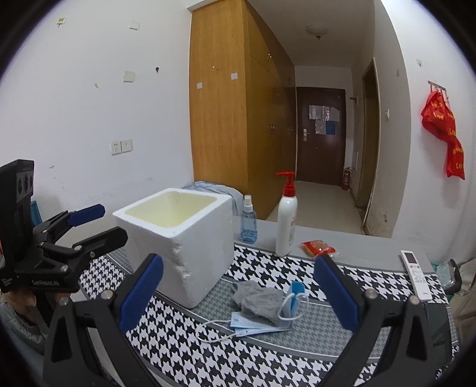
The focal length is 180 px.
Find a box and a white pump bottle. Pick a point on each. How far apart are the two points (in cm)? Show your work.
Box: pixel (193, 247), depth ~ 26.3 cm
White pump bottle: pixel (286, 226), depth ~ 38.9 cm
Offset across the image ~ 17.3 cm
Depth offset = 38.9 - 26.3 = 12.6 cm
Straight-line distance = sqrt(offset across the image**2 + depth offset**2) = sqrt(17.3**2 + 12.6**2) = 21.4 cm
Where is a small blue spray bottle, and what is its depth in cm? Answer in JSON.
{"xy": [248, 223], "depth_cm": 46.9}
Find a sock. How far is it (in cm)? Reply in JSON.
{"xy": [259, 301], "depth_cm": 27.0}
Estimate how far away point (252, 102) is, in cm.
140.1
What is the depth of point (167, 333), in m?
0.227
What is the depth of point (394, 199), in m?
1.062
